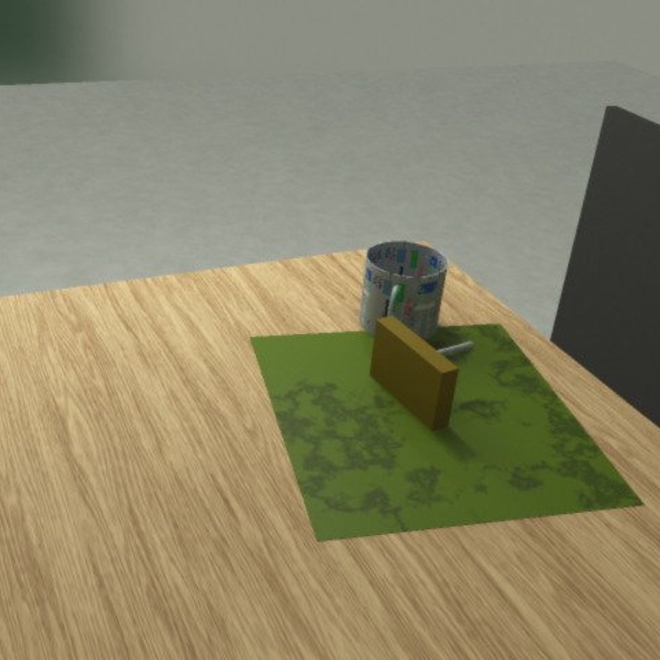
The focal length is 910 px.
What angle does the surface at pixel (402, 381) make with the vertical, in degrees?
0
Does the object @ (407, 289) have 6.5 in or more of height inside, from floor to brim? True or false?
False.
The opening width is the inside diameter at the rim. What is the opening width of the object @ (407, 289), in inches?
3.8
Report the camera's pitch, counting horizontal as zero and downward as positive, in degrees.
30
